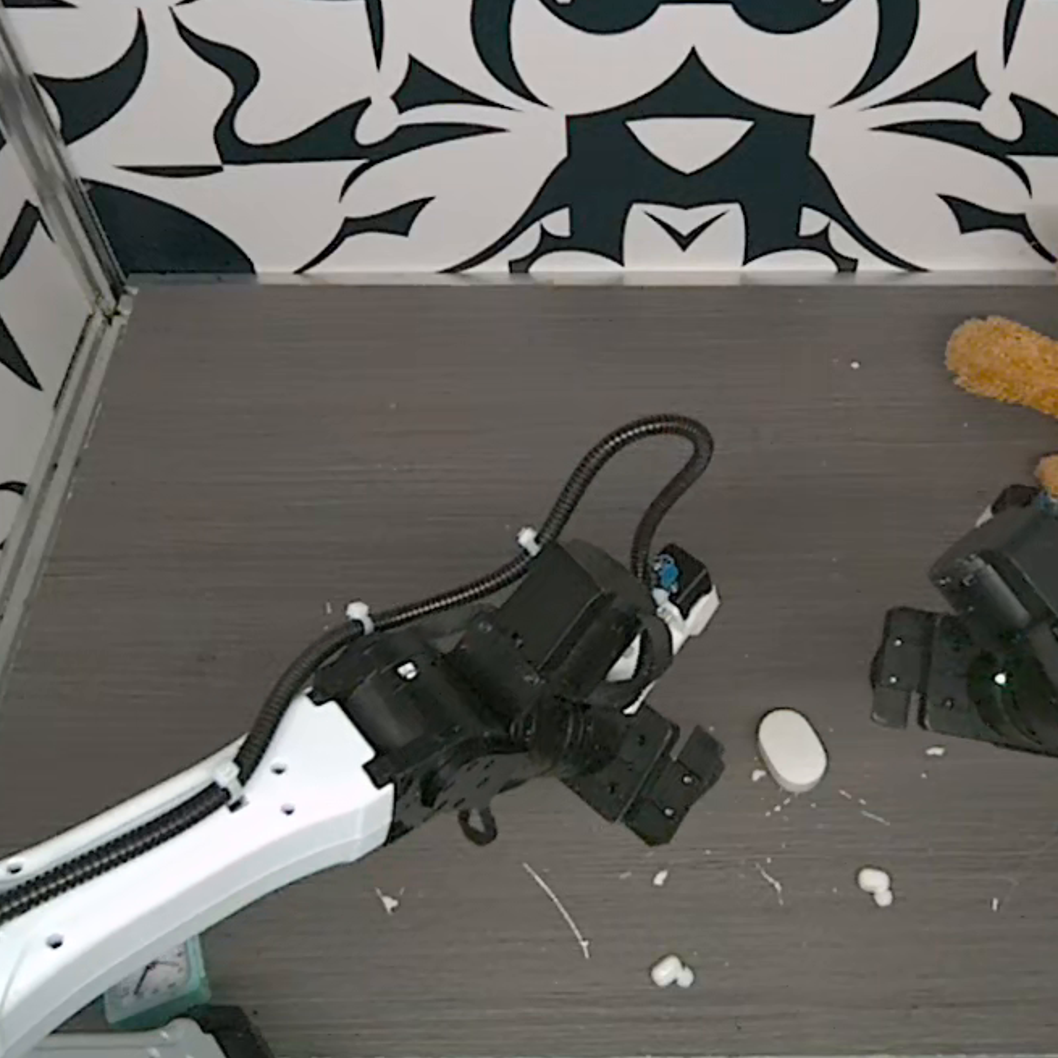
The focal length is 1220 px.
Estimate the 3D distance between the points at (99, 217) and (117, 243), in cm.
3.7
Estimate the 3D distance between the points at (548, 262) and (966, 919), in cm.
73.2
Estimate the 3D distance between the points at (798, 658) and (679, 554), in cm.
32.5
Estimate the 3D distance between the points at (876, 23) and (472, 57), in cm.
35.7
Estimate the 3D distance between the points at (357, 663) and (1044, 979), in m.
0.558
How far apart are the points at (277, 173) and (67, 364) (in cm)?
29.6
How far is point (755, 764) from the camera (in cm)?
92.3
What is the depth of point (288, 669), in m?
0.538
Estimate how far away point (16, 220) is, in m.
1.138
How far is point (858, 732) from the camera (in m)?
0.939
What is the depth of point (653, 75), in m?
1.108
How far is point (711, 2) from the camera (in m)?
1.044
